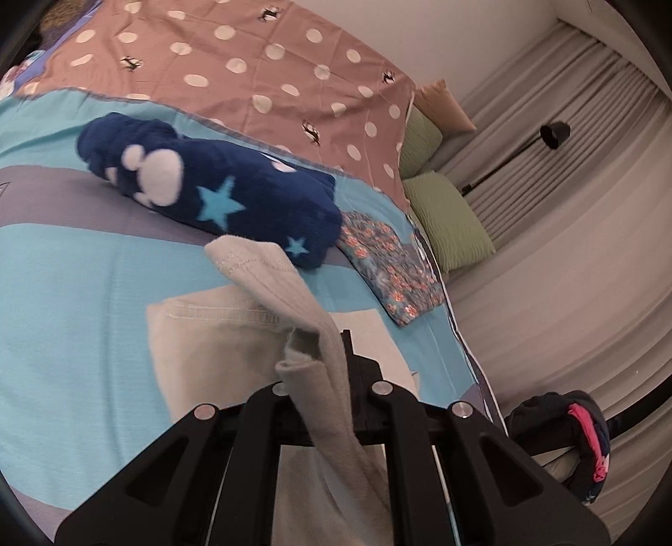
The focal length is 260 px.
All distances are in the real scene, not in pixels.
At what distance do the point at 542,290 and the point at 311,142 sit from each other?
46.29 inches

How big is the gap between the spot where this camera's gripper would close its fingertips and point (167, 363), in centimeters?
13.3

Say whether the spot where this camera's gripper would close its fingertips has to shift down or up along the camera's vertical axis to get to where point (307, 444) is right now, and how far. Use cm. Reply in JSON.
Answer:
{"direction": "down", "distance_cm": 2.0}

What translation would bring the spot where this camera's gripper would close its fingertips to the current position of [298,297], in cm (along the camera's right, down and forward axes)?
(-1.1, -2.7, -4.5)

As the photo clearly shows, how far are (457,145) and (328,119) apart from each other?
0.936 metres

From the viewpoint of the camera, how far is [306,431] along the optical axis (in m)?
0.068

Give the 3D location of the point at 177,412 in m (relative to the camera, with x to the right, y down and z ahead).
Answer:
(-0.112, 0.101, 0.142)

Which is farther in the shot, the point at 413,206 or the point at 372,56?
the point at 413,206

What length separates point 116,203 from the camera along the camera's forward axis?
220mm

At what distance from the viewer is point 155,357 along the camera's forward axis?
0.507ft

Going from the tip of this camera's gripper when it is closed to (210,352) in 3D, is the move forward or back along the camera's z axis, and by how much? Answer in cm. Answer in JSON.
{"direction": "forward", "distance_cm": 5.0}

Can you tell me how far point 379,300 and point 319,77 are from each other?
0.864m

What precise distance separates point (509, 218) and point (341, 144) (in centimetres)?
88.3

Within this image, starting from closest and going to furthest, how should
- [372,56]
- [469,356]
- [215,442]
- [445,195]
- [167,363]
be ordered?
1. [215,442]
2. [167,363]
3. [469,356]
4. [372,56]
5. [445,195]

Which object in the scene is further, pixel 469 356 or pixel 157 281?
pixel 469 356

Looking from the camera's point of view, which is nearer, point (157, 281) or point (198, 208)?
point (157, 281)

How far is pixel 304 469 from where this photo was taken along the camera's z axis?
0.152m

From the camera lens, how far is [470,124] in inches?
45.18

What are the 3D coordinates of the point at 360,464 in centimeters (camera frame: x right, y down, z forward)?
(1.0, 6.8, 7.3)

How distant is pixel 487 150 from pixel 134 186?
5.087 ft

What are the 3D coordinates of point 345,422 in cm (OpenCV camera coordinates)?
(0.4, 4.6, 7.1)

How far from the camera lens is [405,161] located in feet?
4.022

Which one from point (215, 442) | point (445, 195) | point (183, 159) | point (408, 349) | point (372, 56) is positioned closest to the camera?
point (215, 442)

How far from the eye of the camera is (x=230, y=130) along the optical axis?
50.6 cm

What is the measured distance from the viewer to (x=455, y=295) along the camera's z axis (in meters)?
1.276

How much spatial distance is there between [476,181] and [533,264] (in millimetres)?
554

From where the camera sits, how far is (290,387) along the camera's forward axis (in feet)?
0.244
